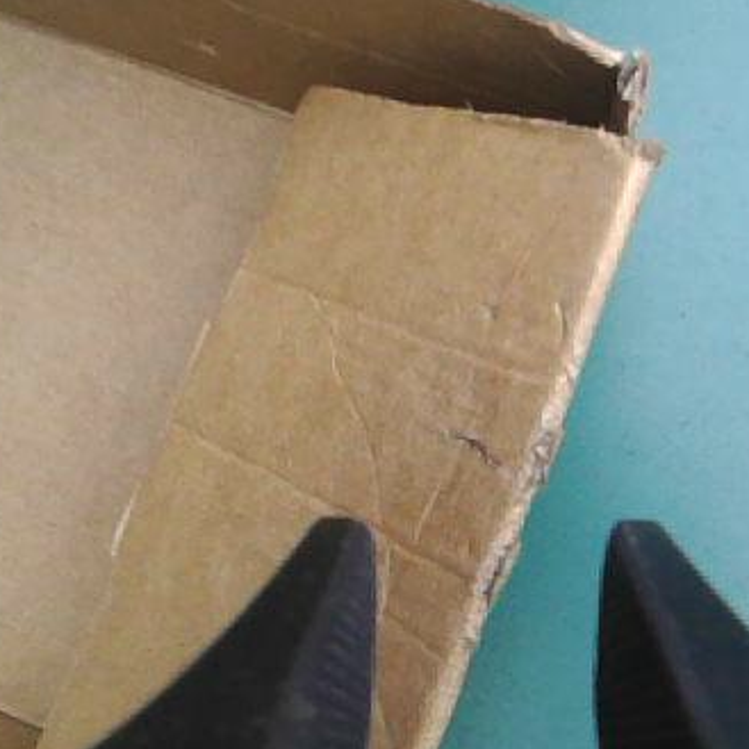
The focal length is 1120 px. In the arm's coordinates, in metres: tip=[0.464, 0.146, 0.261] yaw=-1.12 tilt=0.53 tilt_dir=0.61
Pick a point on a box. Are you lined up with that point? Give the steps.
Box: pixel (185, 231)
Going straight down, the gripper lands at: (532, 533)
Gap right in the image ~ -0.096 m
Gap up in the image ~ 0.079 m
Image right, in the arm's axes = (cos(yaw), sin(yaw)) = (cos(-1.12), sin(-1.12)) = (0.436, -0.900)
Image up, in the arm's axes = (-sin(yaw), cos(yaw)) = (0.900, 0.436)
Move = gap right * image right + gap up * image up = -0.096 * (0.436, -0.900) + 0.079 * (0.900, 0.436) = (0.029, 0.121) m
Goal = tip + move = (0.464, 0.146) + (0.029, 0.121) = (0.493, 0.267) m
Length of the move = sqrt(0.029**2 + 0.121**2) = 0.124 m
Lined up (within 0.02 m)? 0.124 >= 0.02, so no
